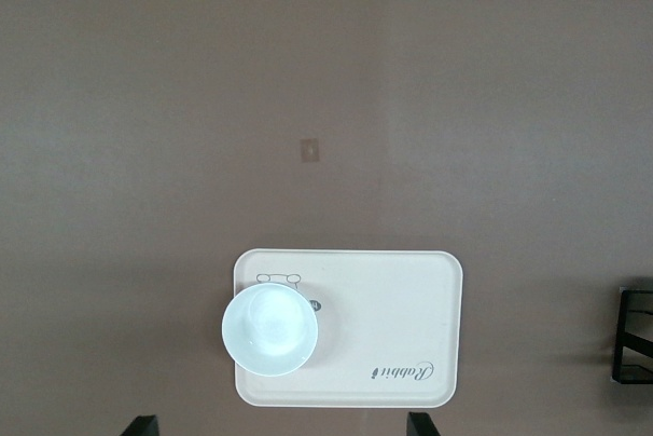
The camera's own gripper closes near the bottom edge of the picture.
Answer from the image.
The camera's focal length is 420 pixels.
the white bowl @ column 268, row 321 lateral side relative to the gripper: Left
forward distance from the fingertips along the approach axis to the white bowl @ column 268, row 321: 39 cm
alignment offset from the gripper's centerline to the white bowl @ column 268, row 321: Left by 5 cm and down by 5 cm
